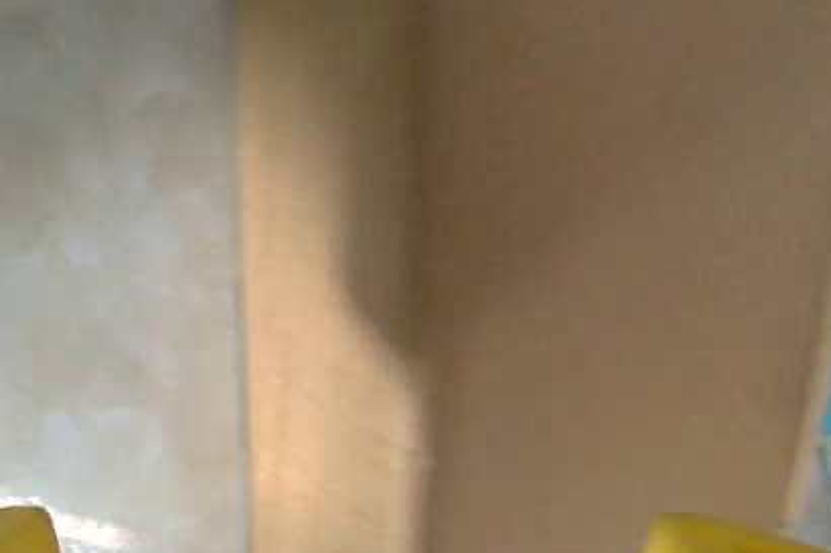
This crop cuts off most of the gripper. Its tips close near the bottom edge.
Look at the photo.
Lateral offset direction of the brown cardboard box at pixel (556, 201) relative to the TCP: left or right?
It's right for the brown cardboard box.
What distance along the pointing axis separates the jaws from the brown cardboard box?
2.0 inches more.
